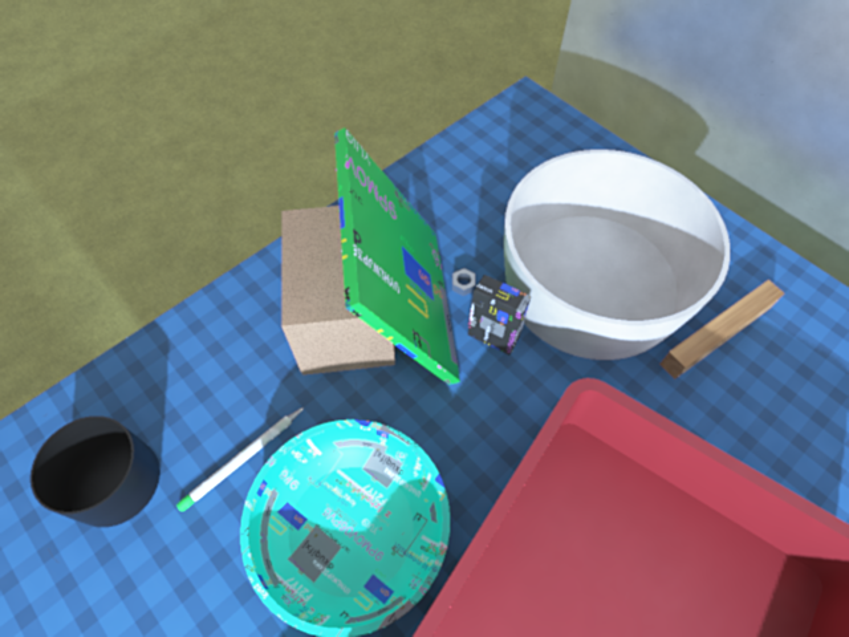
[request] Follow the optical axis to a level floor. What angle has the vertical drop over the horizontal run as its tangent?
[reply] 60 deg
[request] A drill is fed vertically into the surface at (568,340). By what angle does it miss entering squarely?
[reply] 81 deg
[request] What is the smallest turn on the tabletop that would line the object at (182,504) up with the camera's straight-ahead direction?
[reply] 46 deg
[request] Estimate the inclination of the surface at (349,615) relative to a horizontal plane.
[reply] 46 deg
